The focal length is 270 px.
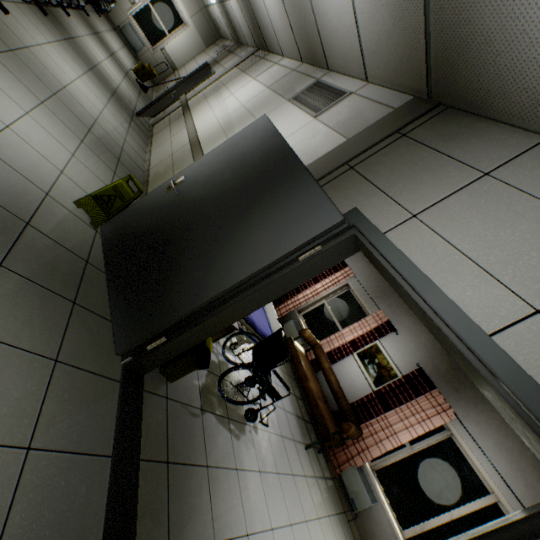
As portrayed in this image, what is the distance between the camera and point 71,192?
2.74 meters

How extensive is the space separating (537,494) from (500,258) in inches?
202

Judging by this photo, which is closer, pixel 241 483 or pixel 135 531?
pixel 135 531

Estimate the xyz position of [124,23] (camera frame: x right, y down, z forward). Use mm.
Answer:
(-5281, -8955, 9797)

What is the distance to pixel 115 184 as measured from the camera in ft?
8.93

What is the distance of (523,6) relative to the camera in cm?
139

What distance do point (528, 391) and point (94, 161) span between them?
4.48 m

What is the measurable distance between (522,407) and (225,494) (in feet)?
8.08

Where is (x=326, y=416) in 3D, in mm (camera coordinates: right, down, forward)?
(1061, 2728, 5031)

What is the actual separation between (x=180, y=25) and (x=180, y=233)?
1240cm

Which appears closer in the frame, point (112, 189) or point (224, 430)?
point (112, 189)

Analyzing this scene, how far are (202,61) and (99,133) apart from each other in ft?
25.0

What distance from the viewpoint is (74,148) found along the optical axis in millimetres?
3238

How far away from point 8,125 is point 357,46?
348 centimetres

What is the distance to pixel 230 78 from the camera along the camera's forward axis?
6.11 meters

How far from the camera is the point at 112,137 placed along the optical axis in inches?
174

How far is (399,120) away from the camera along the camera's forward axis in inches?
92.7

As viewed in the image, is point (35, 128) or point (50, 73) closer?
point (35, 128)

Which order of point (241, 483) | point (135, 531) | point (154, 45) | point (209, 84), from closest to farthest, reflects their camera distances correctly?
point (135, 531) < point (241, 483) < point (209, 84) < point (154, 45)

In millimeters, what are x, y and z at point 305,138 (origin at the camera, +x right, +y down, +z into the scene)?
(386, -1445, 2975)

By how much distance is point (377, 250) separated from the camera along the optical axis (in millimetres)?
1689

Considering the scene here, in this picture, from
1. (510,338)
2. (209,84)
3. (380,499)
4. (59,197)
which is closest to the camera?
(510,338)

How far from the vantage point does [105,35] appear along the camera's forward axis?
8.02m
